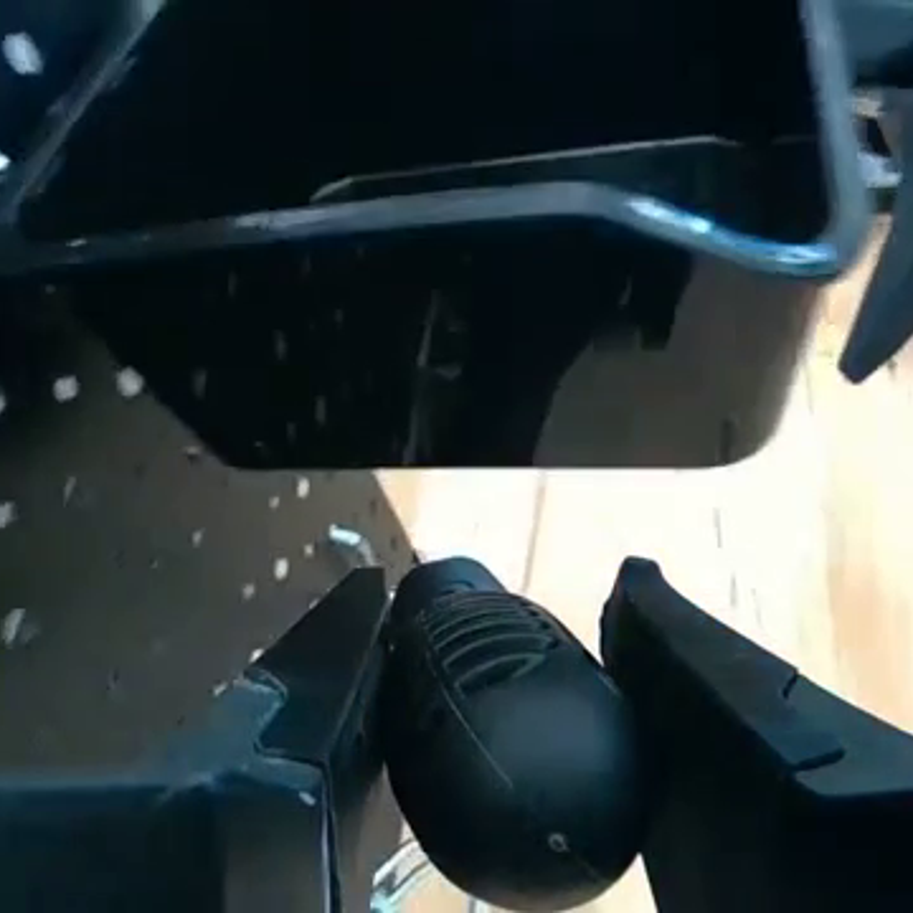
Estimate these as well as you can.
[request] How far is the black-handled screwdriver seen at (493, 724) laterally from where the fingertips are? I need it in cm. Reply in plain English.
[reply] Approximately 0.5 centimeters to the left.
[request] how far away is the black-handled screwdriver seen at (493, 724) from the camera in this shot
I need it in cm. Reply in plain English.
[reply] Close to 8.0 centimeters.
